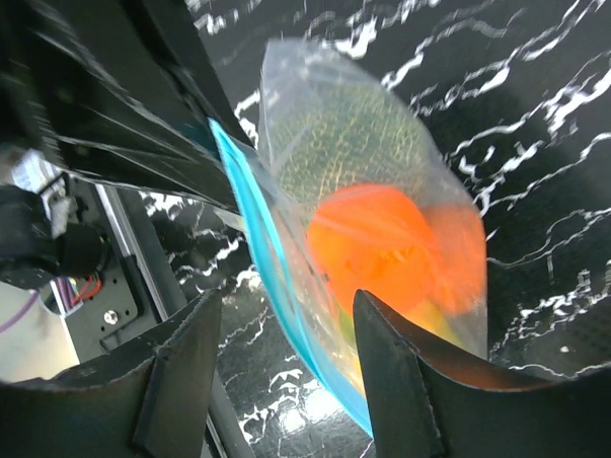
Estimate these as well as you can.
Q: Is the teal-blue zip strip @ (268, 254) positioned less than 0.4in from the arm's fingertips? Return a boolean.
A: false
